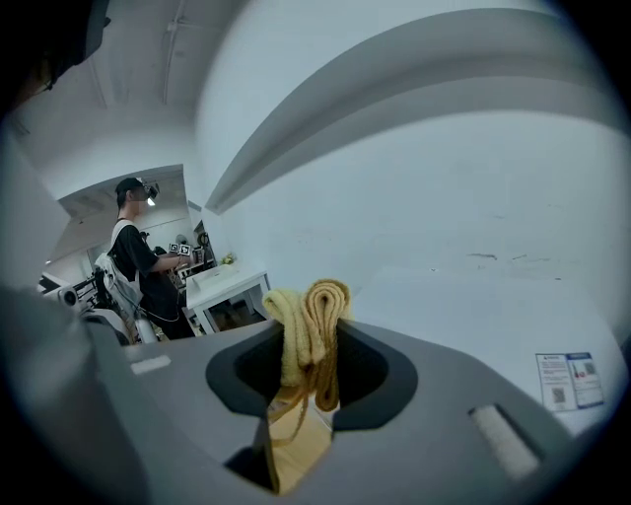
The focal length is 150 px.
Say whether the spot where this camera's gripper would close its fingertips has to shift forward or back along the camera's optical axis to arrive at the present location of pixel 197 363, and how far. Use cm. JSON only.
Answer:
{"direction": "back", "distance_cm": 6.2}

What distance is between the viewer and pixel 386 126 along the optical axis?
32.3 centimetres

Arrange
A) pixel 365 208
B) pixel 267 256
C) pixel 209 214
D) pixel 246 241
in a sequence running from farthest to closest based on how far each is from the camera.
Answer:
pixel 209 214
pixel 246 241
pixel 267 256
pixel 365 208

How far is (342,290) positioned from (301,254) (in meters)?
0.648

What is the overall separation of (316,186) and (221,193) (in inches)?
43.08

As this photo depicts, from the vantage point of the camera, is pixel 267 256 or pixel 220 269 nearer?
pixel 267 256

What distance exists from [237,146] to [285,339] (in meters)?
0.825

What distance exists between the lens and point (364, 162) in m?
0.407

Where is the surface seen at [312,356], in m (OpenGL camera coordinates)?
(-0.002, -0.071, -0.085)

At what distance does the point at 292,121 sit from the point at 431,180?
51.9 centimetres

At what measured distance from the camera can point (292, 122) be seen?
18.41 inches

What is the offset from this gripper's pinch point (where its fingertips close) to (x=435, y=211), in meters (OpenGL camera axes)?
(0.316, 0.150, -0.209)

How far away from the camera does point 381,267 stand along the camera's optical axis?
466 mm

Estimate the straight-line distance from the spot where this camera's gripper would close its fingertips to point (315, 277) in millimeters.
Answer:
617

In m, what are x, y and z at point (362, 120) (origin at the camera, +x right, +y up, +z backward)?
(0.146, 0.393, -0.361)

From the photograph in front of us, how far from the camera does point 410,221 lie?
367 millimetres

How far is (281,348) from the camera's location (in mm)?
88

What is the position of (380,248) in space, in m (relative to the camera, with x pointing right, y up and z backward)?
(0.208, 0.004, -0.452)

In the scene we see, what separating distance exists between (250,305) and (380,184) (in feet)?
6.452

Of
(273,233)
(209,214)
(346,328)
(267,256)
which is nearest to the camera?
(346,328)

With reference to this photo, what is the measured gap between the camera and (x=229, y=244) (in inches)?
67.49

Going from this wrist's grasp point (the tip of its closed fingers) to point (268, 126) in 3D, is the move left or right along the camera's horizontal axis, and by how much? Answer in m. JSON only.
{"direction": "left", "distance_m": 0.170}

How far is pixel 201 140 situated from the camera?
1074mm

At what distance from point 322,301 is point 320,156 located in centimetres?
55.8

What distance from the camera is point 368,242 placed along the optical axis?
0.476m

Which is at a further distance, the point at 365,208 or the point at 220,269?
the point at 220,269

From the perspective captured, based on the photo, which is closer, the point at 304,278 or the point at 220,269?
the point at 304,278
